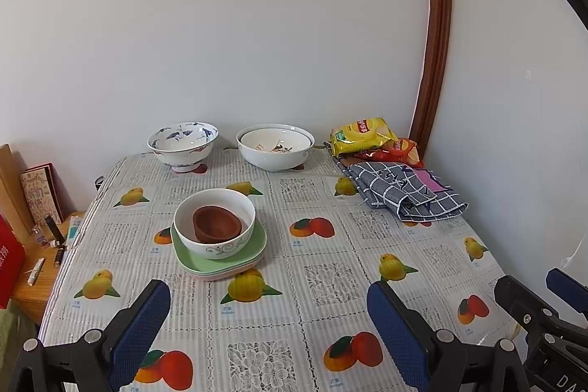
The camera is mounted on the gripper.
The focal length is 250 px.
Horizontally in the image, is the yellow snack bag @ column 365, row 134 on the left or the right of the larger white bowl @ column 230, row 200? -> right
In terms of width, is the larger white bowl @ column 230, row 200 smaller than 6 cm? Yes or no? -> no
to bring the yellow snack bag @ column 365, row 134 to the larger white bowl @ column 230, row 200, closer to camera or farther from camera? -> closer
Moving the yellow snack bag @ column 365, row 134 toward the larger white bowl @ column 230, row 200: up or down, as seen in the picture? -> down
